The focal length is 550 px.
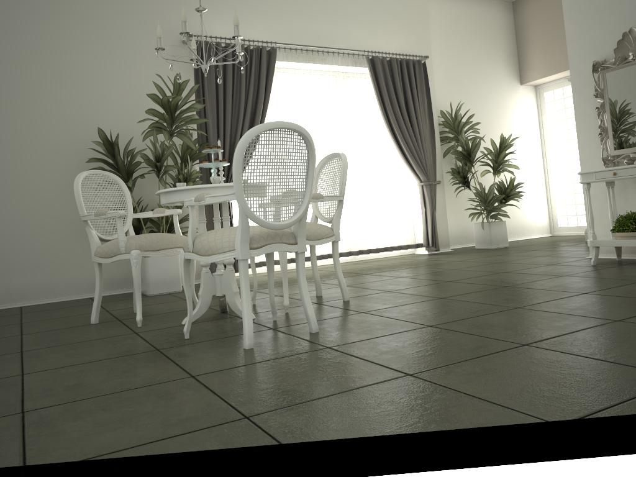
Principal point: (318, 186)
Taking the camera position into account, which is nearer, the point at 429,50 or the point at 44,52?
the point at 44,52

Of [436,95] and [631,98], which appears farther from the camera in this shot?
[436,95]

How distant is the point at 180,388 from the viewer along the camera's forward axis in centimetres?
200

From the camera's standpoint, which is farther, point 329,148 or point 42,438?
point 329,148

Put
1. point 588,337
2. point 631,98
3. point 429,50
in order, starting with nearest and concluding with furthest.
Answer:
1. point 588,337
2. point 631,98
3. point 429,50

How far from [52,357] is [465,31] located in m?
7.56

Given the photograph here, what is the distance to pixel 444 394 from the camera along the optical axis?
171 centimetres

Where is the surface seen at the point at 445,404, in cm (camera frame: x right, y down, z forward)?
(37, 64, 162)

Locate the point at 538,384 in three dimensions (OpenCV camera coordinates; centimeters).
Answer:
(69, 62, 172)

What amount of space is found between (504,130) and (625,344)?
7001mm

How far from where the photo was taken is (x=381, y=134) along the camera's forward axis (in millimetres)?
7093

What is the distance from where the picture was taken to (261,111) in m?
6.10

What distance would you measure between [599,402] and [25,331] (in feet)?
11.2

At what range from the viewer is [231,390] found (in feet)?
6.32

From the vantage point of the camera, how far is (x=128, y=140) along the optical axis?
565 cm

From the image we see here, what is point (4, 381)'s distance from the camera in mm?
2320

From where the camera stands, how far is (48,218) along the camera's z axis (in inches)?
206

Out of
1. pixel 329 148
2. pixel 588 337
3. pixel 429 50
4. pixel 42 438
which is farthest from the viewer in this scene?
pixel 429 50

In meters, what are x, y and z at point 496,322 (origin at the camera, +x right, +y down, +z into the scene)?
(0.87, 0.67, 2.69)

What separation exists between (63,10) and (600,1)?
17.0 feet

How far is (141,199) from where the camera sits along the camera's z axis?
566 cm

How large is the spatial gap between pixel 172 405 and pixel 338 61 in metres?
5.61

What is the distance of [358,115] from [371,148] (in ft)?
1.49
